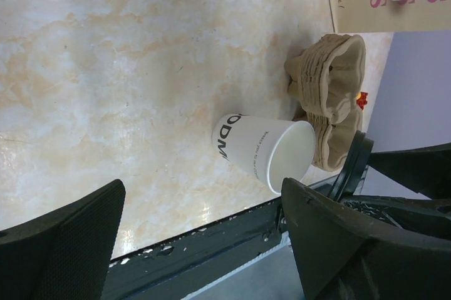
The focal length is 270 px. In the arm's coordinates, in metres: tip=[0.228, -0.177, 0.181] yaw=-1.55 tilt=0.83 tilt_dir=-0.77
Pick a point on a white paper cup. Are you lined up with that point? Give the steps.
White paper cup: pixel (267, 145)
Where the gripper would land if lowered straight down: (100, 127)
Gap right in the image ≈ 0.146 m
Gap up in the image ≈ -0.023 m
Image right, in the arm's axes = (cos(yaw), sin(yaw)) = (cos(-1.55), sin(-1.55)) = (0.021, -1.000)
Image up, in the arm's axes = (-sin(yaw), cos(yaw)) = (1.000, 0.021)
Move = gap right · image right + gap up · image up = 0.146 · (0.021, -1.000) + (-0.023) · (1.000, 0.021) = (-0.020, -0.146) m
Target = tip + move = (0.228, -0.177) + (-0.020, -0.146) = (0.208, -0.323) m
Length of the move = √((-0.020)² + (-0.146)²) = 0.147 m
Lined up (within 0.02 m)? 0.147 ≥ 0.02, so no
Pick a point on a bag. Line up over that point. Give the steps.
Bag: pixel (361, 15)
Where the gripper would land if lowered straight down: (100, 127)
Gap right in the image ≈ 0.408 m
Gap up in the image ≈ 0.134 m
Image right, in the arm's axes = (cos(yaw), sin(yaw)) = (cos(-1.55), sin(-1.55)) = (0.021, -1.000)
Image up, in the arm's axes = (-sin(yaw), cos(yaw)) = (1.000, 0.021)
Move = gap right · image right + gap up · image up = 0.408 · (0.021, -1.000) + 0.134 · (1.000, 0.021) = (0.143, -0.405) m
Target = tip + move = (0.228, -0.177) + (0.143, -0.405) = (0.371, -0.582) m
Length of the move = √(0.143² + (-0.405)²) = 0.430 m
Lined up before moving (within 0.02 m)? 0.430 ≥ 0.02, so no
